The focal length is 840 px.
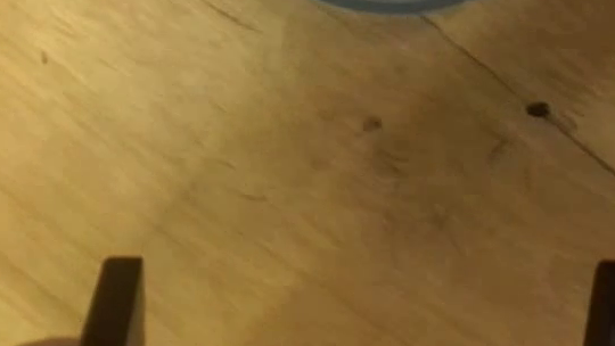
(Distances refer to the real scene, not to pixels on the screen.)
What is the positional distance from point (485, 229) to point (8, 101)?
150 millimetres

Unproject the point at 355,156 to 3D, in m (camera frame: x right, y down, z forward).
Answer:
(0.014, -0.005, 0.253)

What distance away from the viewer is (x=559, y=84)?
0.249m

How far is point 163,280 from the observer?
0.263 metres

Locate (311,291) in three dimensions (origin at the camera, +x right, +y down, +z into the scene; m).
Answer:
(0.001, 0.037, 0.264)

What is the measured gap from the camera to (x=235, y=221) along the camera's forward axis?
258 millimetres

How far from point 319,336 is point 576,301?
0.079 metres

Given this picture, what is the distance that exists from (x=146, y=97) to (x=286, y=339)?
0.089m

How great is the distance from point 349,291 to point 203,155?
63 millimetres

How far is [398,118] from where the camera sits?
251 millimetres

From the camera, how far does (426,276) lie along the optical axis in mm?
263

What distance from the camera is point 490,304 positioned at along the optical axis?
0.265 meters

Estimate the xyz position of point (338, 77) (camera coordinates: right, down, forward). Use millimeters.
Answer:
(9, -28, 248)

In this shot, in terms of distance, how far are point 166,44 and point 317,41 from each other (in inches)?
1.74

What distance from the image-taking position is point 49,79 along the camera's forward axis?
0.247 metres

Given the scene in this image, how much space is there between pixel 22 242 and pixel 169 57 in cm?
7.7

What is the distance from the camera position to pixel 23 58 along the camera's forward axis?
0.245 m

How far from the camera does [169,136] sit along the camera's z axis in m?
0.251
